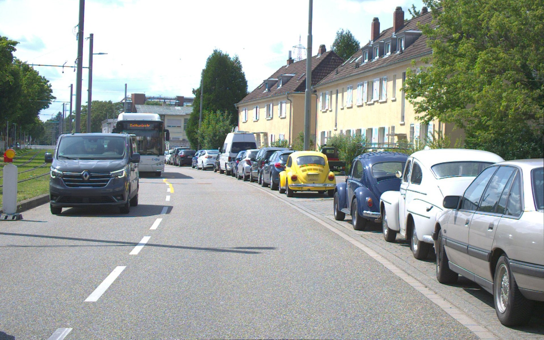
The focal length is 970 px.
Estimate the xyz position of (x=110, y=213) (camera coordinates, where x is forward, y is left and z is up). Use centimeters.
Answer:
(2303, 379, -110)

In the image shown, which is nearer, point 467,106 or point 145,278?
point 145,278

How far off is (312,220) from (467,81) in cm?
1875

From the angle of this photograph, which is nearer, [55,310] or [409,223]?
[55,310]

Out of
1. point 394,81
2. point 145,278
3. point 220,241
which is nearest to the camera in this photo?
point 145,278

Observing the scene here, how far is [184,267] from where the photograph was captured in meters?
12.7

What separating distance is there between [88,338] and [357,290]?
3688 millimetres

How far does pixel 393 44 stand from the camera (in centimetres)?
6036

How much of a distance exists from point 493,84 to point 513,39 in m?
2.17

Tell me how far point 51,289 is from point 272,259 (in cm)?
379

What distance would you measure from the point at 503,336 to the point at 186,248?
7847mm

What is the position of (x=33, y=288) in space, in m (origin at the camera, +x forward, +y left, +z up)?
(10.75, 2.62, -1.34)

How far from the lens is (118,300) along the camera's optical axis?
9.90 m

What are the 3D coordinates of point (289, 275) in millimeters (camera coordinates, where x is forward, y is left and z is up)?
(11987, -244, -1336)

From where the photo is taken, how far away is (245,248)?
49.8ft

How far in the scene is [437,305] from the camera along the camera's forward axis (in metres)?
9.65

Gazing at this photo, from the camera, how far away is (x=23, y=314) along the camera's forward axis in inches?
355

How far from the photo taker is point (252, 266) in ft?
41.9

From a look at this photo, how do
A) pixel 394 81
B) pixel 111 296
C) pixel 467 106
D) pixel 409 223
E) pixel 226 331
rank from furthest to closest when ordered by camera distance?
pixel 394 81
pixel 467 106
pixel 409 223
pixel 111 296
pixel 226 331

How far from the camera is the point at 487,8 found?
38.2 meters

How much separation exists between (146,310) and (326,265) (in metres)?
4.05

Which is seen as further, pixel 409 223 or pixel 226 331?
pixel 409 223

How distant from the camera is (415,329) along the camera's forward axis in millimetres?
8443
